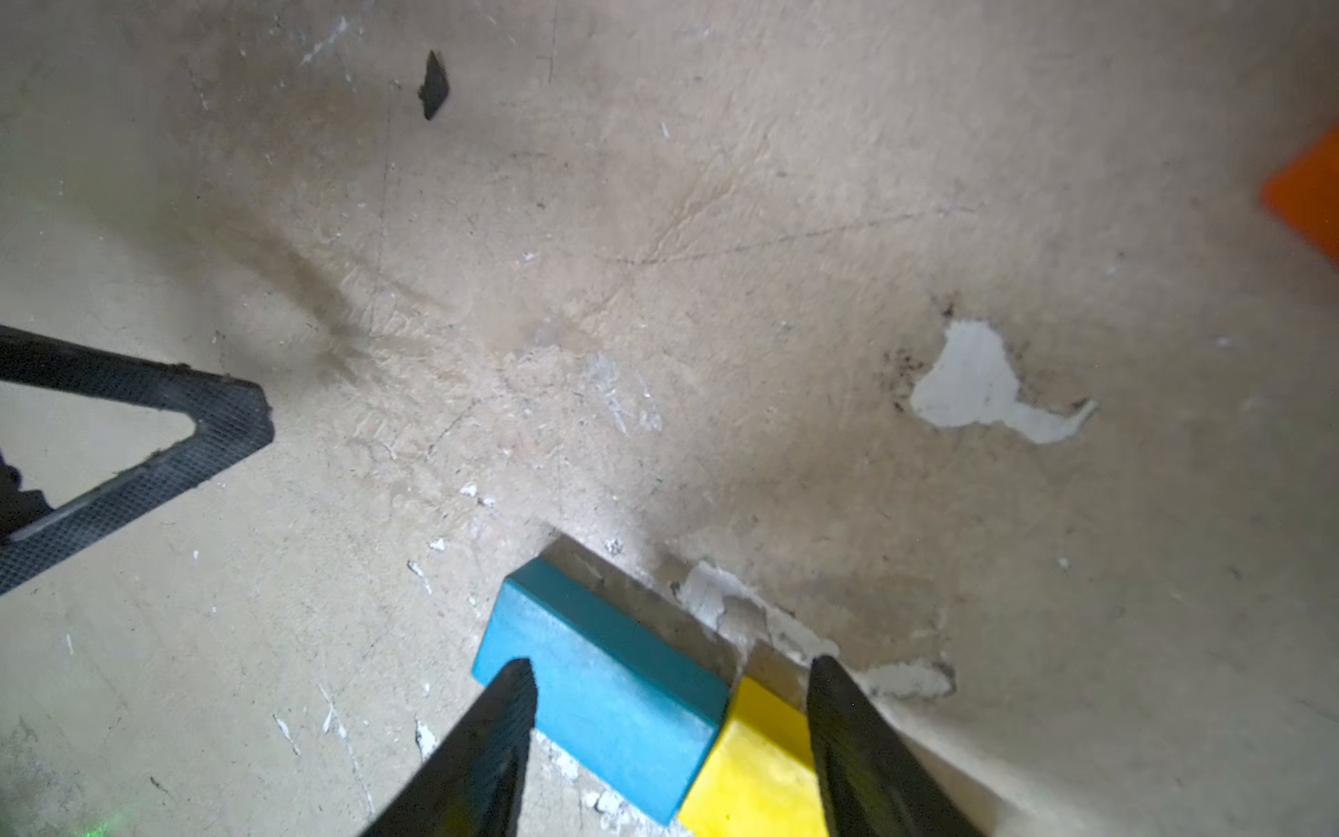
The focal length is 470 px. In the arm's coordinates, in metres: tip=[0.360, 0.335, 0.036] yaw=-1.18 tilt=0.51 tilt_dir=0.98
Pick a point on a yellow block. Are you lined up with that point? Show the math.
Yellow block: pixel (761, 768)
Where the gripper would land: (696, 630)
Offset right in the picture ≈ 0.018 m
Offset up in the picture ≈ -0.019 m
Picture right, in the arm's axes = (cos(yaw), sin(yaw)) = (cos(-1.18), sin(-1.18)) = (0.381, -0.925)
Picture up, in the arm's axes = (-sin(yaw), cos(yaw)) = (0.925, 0.381)
Move = offset right * picture right + offset up * picture up = 0.018 * (0.381, -0.925) + (-0.019) * (0.925, 0.381) = (-0.011, -0.024) m
Target = tip + move = (0.360, 0.335) + (-0.011, -0.024) = (0.349, 0.311) m
Length of the move = sqrt((-0.011)^2 + (-0.024)^2) = 0.026 m
Lined up (within 0.02 m)? 0.026 >= 0.02, so no
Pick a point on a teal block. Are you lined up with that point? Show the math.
Teal block: pixel (615, 695)
Where the gripper would land: (696, 630)
Offset right in the picture ≈ -0.016 m
Offset up in the picture ≈ -0.010 m
Picture right, in the arm's axes = (cos(yaw), sin(yaw)) = (cos(-1.18), sin(-1.18)) = (0.381, -0.925)
Picture up, in the arm's axes = (-sin(yaw), cos(yaw)) = (0.925, 0.381)
Move = offset right * picture right + offset up * picture up = -0.016 * (0.381, -0.925) + (-0.010) * (0.925, 0.381) = (-0.015, 0.011) m
Target = tip + move = (0.360, 0.335) + (-0.015, 0.011) = (0.345, 0.346) m
Length of the move = sqrt((-0.015)^2 + 0.011^2) = 0.019 m
Lined up (within 0.02 m)? 0.019 < 0.02, so yes
